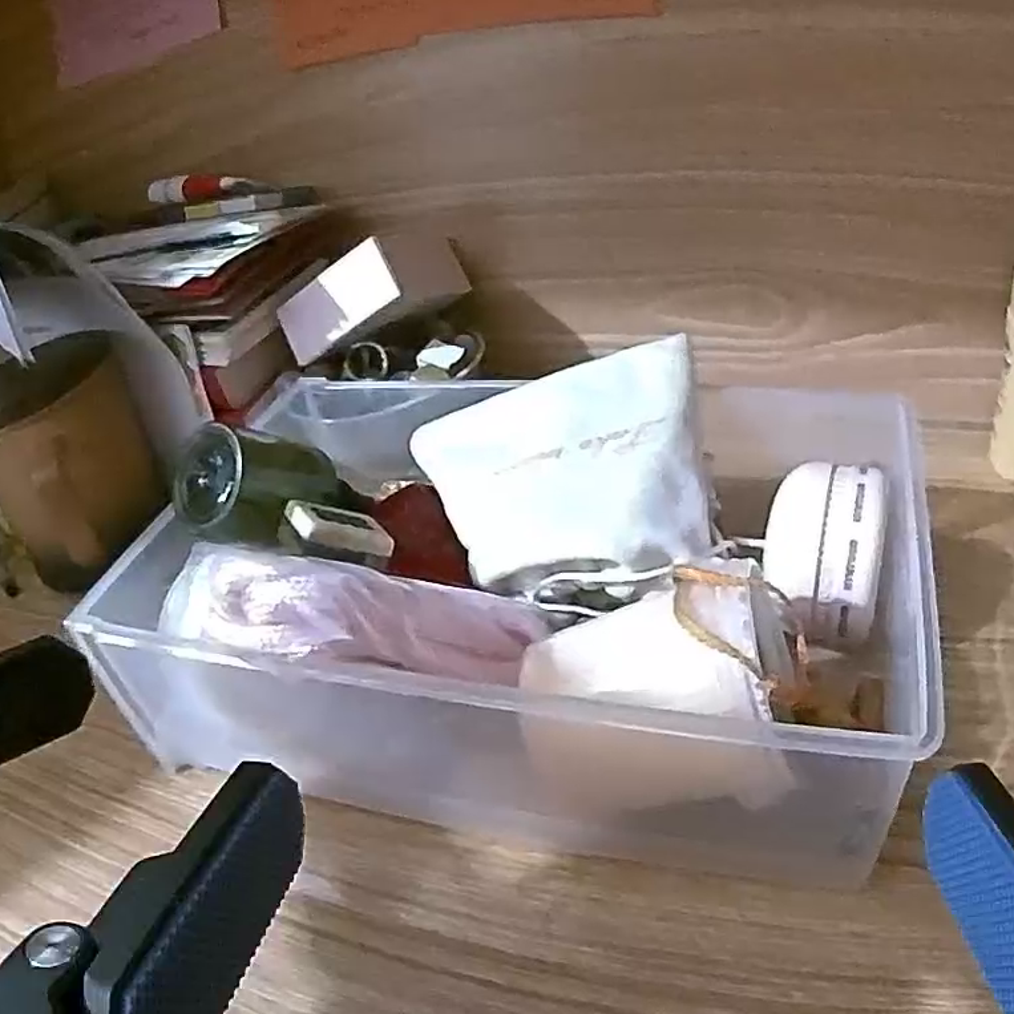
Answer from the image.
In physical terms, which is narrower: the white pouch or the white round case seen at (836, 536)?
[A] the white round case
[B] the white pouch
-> A
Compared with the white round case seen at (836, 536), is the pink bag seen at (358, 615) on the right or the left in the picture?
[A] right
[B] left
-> B
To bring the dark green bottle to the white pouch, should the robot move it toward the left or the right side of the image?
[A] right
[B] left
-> A
